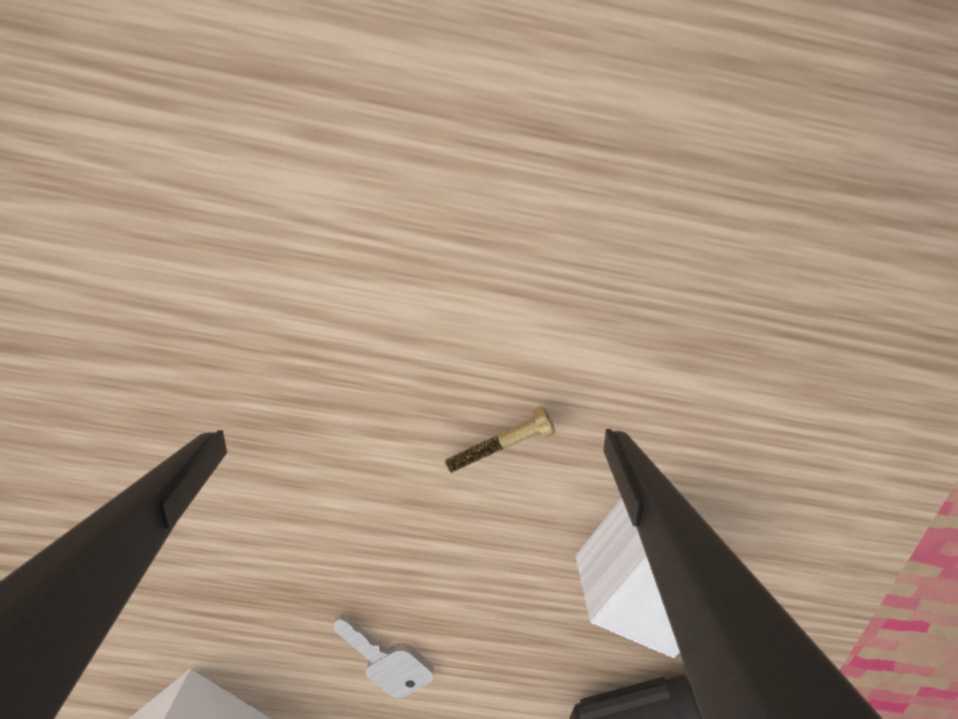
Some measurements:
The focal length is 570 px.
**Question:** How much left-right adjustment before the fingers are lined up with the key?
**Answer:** Compared with the fingertips, the key sits off to the side by 2.2cm to the left.

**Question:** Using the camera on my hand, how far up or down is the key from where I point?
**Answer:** In end-effector coordinates, the vertical delta from the gripper's pointing axis to the key is 13.6cm down.

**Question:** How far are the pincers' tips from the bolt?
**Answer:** The distance from the fingertips to the bolt is 7.3cm.

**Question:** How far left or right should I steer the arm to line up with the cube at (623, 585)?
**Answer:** The lateral shift required before the jaws line up with the cube at (623, 585) is 5.3cm to the right.

